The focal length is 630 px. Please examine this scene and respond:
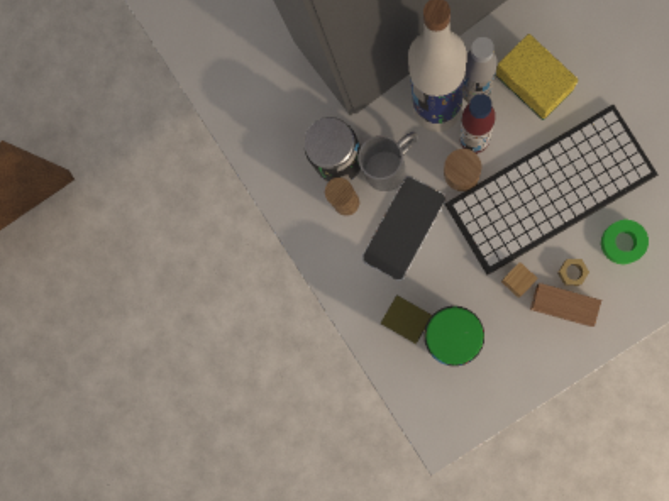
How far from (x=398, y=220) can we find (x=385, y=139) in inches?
4.99

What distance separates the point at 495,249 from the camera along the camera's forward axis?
3.136 feet

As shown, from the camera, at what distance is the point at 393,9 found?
0.821 m

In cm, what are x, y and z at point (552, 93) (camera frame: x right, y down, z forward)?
(33.0, -23.6, 94.7)

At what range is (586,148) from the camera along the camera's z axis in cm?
95.1

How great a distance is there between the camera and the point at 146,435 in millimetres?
1837

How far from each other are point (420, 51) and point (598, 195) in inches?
14.26

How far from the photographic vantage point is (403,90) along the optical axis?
1028 millimetres

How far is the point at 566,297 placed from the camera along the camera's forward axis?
3.002ft

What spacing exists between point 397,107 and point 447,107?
0.434ft

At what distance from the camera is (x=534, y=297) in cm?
93.7

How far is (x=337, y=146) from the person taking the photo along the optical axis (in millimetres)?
934

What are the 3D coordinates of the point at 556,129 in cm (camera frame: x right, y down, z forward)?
(34.8, -19.0, 97.9)

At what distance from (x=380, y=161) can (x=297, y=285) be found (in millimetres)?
862
